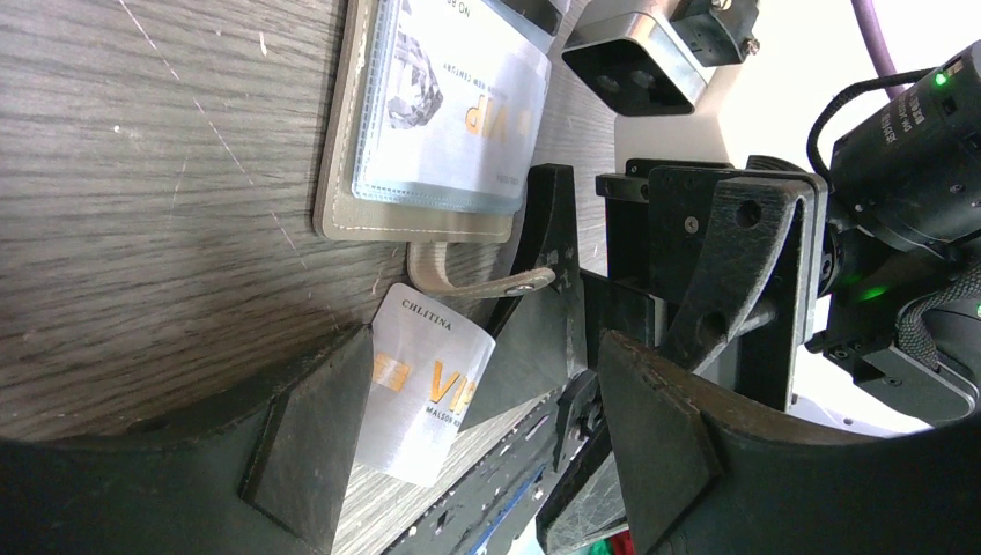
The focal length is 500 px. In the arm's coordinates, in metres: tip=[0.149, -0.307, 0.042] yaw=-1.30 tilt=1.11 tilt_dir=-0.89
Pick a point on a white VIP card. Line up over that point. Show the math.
White VIP card: pixel (434, 347)
Where the gripper would land: (428, 323)
Offset right in the image ≈ -0.002 m
Offset up in the image ≈ -0.007 m
Image right, in the arm's axes = (cos(yaw), sin(yaw)) = (cos(-1.30), sin(-1.30)) = (0.267, -0.964)
Image up, in the arm's axes = (-sin(yaw), cos(yaw)) = (0.964, 0.267)
Move = offset right × image right + offset up × image up = -0.002 × (0.267, -0.964) + (-0.007) × (0.964, 0.267) = (-0.007, 0.000) m
Goal = tip + move = (0.149, -0.307) + (-0.007, 0.000) = (0.142, -0.307) m
Length of the move = √((-0.007)² + 0.000²) = 0.007 m
Lined up to begin with (within 0.02 m)? 0.007 < 0.02, so yes
